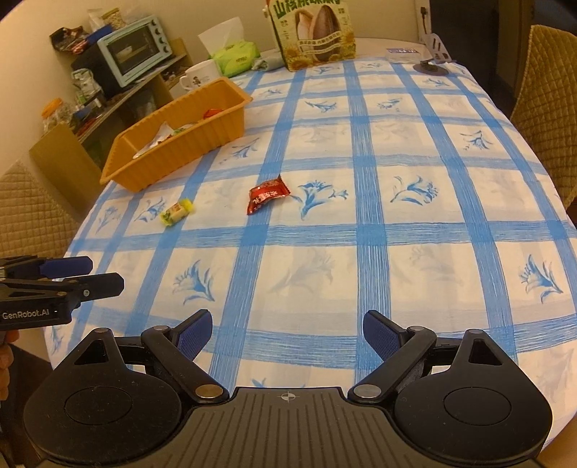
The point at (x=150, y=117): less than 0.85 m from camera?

yep

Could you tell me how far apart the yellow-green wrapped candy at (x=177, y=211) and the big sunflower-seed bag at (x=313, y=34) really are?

0.536 m

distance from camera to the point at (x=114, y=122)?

1.165 m

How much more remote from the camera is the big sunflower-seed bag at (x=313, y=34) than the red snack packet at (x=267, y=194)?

0.196 m

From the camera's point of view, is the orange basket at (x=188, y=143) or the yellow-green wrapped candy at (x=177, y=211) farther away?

the orange basket

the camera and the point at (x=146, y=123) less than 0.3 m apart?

nope

